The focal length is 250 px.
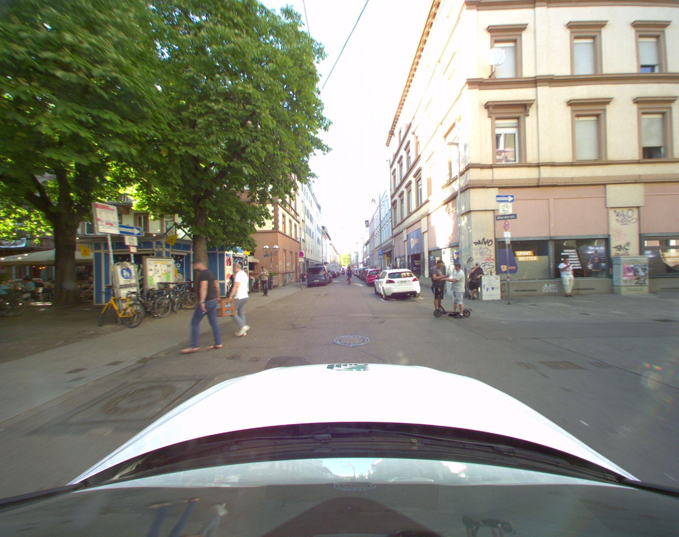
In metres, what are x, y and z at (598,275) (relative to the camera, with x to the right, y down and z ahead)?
(11.80, 0.38, 11.79)

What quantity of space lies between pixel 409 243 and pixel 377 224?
23195 mm

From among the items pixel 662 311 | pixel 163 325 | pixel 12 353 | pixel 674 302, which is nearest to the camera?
pixel 12 353

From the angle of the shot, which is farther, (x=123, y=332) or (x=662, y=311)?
(x=662, y=311)

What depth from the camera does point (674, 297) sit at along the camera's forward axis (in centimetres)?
985

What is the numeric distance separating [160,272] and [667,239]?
21062mm

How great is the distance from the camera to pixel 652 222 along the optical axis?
1130 cm

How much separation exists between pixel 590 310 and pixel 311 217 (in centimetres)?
4187

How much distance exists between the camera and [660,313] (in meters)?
7.60

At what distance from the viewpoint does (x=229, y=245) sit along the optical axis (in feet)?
41.7

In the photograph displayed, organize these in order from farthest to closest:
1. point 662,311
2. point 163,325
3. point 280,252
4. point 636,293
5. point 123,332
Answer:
1. point 280,252
2. point 636,293
3. point 662,311
4. point 163,325
5. point 123,332

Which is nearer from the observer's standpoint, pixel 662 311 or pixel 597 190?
pixel 662 311

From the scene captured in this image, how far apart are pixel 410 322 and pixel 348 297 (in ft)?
20.3

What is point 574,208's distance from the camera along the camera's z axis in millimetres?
11359

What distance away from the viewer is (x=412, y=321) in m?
7.23

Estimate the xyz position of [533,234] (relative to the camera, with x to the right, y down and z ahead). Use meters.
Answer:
(8.48, -1.44, 11.36)

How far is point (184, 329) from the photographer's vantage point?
671cm

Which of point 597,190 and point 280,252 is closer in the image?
point 597,190

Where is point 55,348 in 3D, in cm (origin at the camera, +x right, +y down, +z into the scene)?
(-618, 172, 544)

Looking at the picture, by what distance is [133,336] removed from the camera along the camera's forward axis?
6180mm

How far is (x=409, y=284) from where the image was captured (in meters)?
12.2

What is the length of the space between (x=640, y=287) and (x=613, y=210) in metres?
3.48

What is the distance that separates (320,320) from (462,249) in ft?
27.6
